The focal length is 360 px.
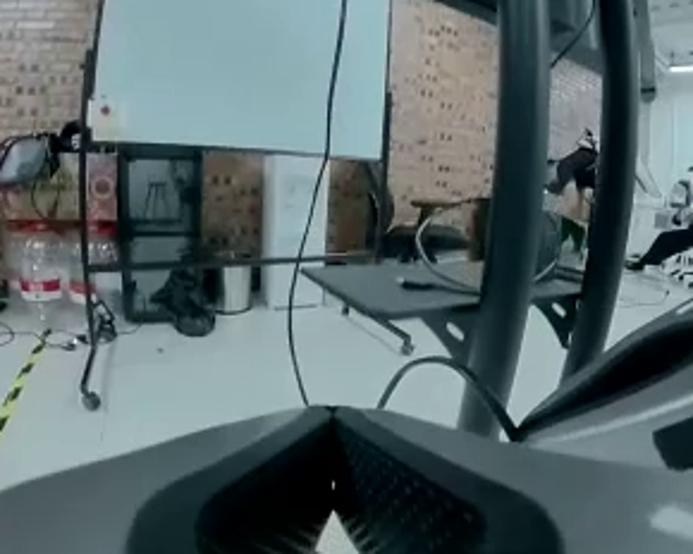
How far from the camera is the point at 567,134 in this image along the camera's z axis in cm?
324.7

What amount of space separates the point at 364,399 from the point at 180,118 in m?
1.173

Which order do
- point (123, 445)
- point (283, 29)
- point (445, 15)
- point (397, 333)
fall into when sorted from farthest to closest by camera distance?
1. point (445, 15)
2. point (397, 333)
3. point (283, 29)
4. point (123, 445)

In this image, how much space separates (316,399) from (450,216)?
2.036 metres

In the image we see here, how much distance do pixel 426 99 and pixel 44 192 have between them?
7.986 ft

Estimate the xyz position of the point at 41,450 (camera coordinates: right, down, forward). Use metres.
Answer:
(-0.816, 0.501, 0.760)

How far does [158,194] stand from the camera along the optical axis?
1522 mm

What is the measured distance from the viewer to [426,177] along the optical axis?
2599mm

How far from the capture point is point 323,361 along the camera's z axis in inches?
58.07

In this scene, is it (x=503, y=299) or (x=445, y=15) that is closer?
(x=503, y=299)

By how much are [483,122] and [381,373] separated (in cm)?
231.7

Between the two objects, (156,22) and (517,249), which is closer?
(517,249)

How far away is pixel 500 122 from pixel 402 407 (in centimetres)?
108.0

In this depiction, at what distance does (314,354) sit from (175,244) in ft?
2.799

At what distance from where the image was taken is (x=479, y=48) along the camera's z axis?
2.492 m

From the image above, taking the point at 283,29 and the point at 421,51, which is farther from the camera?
the point at 421,51

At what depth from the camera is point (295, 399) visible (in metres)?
1.200

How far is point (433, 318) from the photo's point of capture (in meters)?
0.364

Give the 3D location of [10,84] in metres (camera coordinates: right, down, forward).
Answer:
(-1.775, -0.972, 1.282)

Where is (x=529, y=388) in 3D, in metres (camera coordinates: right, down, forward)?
(0.726, 0.453, 1.353)

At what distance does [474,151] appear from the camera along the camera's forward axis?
8.995ft

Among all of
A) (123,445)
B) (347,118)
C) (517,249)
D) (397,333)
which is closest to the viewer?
(517,249)

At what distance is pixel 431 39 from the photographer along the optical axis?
2281 mm
